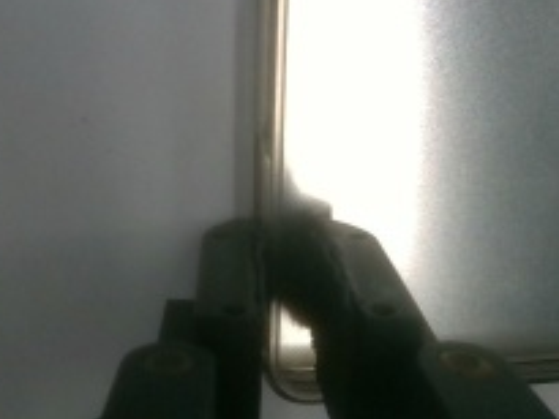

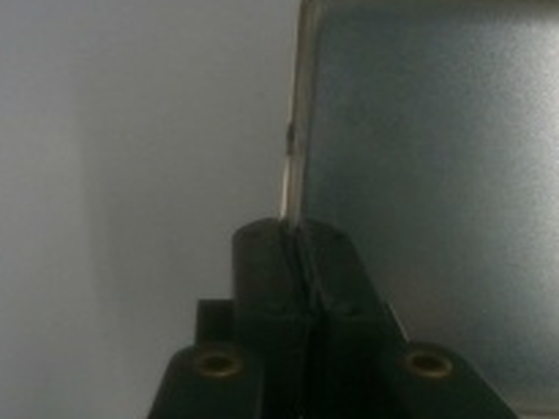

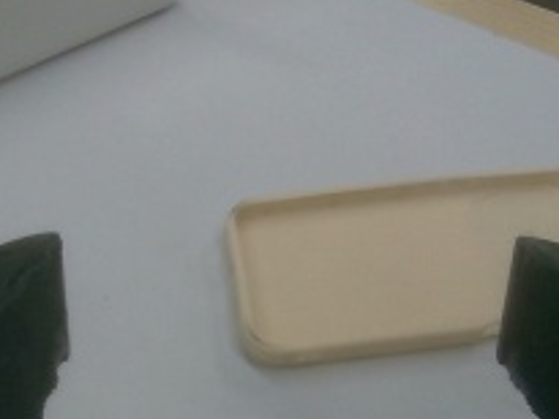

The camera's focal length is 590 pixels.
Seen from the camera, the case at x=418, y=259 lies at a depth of 25.9 cm.
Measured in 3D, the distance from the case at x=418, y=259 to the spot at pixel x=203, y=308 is 9.4 cm.
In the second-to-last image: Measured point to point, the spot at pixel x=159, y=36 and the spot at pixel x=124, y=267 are 8.8 cm apart.
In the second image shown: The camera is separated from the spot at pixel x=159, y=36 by 21.3 cm.
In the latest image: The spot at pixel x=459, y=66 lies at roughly 36.6 cm from the camera.
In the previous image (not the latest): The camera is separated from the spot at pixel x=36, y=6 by 20.3 cm.
